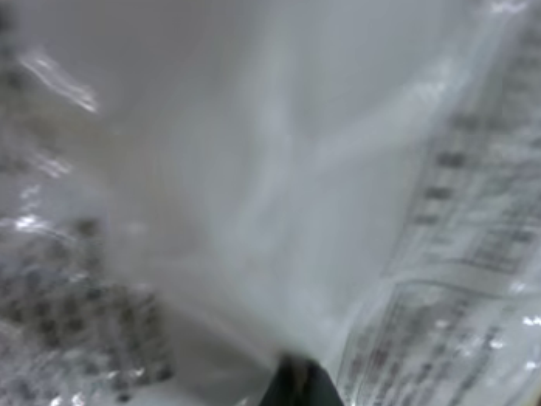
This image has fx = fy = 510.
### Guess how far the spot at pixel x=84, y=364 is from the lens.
Depth: 11.6 centimeters.

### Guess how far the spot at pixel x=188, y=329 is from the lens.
Depth: 11.4 centimeters.

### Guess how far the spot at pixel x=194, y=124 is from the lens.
Depth: 9.6 centimeters.

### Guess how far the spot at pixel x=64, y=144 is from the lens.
Depth: 9.5 centimeters.

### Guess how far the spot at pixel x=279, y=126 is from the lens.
Depth: 9.8 centimeters.

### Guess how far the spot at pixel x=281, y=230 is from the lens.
Depth: 10.7 centimeters.

